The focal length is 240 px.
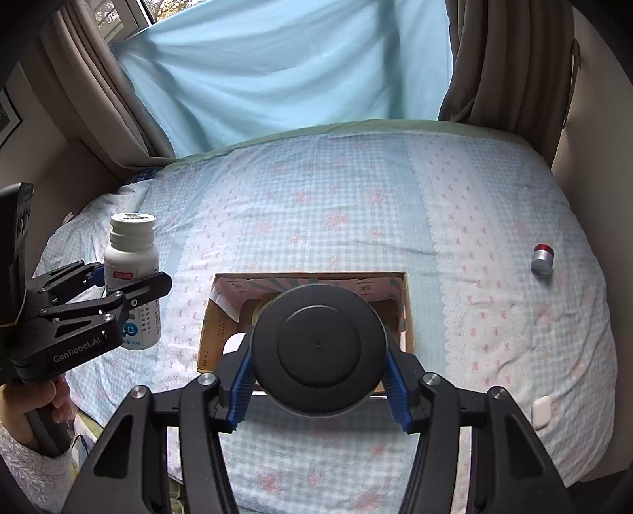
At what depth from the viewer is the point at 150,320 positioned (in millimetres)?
158

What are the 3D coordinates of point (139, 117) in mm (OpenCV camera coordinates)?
(-780, -672, 683)

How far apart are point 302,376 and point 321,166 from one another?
0.610 m

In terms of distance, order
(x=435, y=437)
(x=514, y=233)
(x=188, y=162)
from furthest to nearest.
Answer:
(x=188, y=162) > (x=514, y=233) > (x=435, y=437)

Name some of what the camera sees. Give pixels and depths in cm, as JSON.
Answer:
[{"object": "black-lidded jar", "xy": [319, 348], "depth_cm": 7.9}, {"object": "open cardboard box", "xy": [408, 312], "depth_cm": 30.5}]

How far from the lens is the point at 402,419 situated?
63 mm

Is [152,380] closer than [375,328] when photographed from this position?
No

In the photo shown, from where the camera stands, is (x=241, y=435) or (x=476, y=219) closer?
(x=241, y=435)

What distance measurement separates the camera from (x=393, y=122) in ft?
2.095

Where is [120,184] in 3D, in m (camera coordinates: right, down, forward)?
(-0.958, -0.418, 0.834)

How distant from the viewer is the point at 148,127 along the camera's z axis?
0.759m

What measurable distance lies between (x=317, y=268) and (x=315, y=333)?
1.286 feet

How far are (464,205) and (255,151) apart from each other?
629 mm

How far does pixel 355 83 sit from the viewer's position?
0.718 meters

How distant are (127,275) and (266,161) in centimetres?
62.9

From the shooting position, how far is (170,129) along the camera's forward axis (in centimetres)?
91.2

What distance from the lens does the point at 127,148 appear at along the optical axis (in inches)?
27.17

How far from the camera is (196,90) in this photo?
0.735 meters
